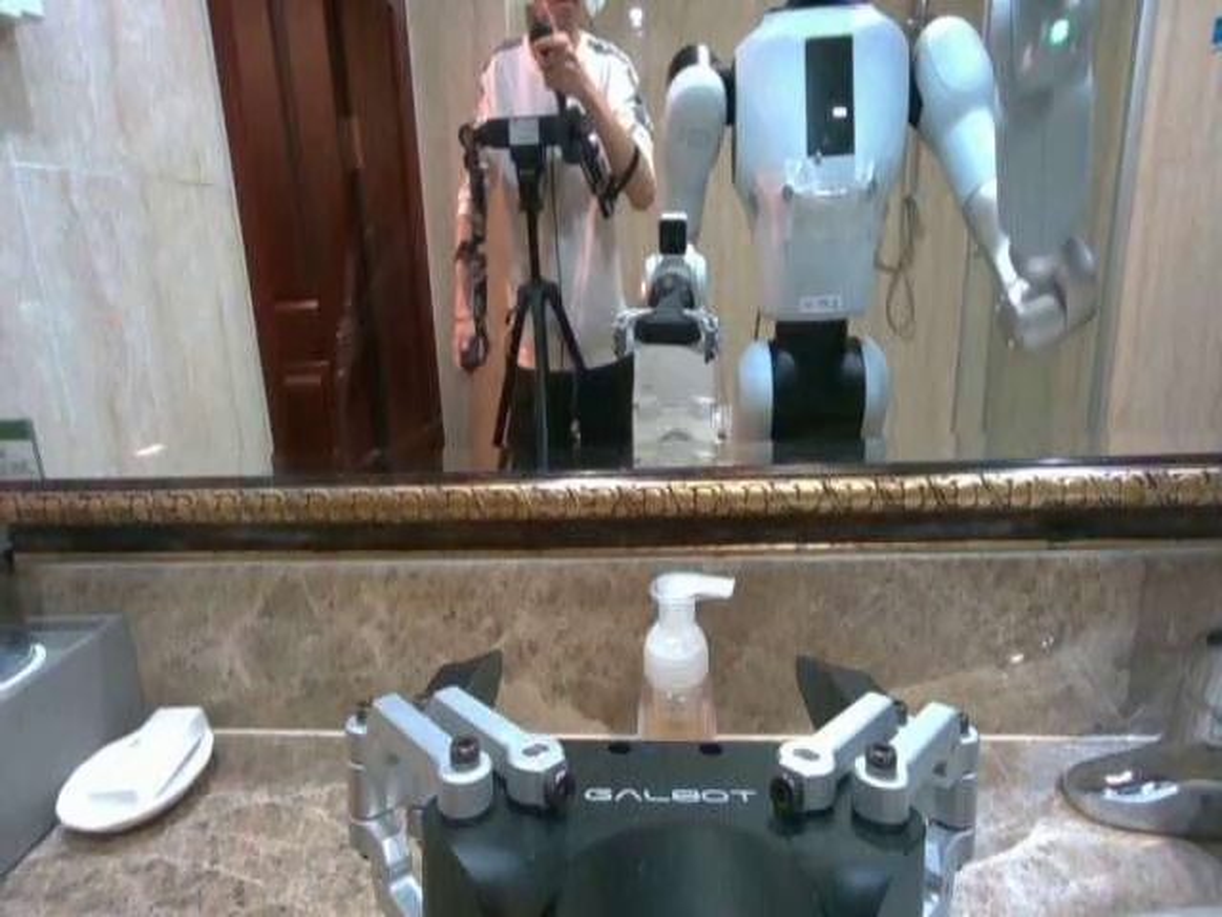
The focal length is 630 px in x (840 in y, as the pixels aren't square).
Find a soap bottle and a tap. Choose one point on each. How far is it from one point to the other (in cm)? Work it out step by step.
Soap bottle: at (676, 692), depth ≈ 39.4 cm
Tap: at (1159, 788), depth ≈ 41.4 cm
Offset in the image plane ≈ 32.4 cm
Depth offset = 41.4 - 39.4 = 2.0 cm
Distance = sqrt(offset in the image plane^2 + depth offset^2) = sqrt(32.4^2 + 2.0^2) = 32.5 cm
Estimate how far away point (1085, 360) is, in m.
2.075
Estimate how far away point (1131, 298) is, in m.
1.906
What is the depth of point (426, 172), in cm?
175.9
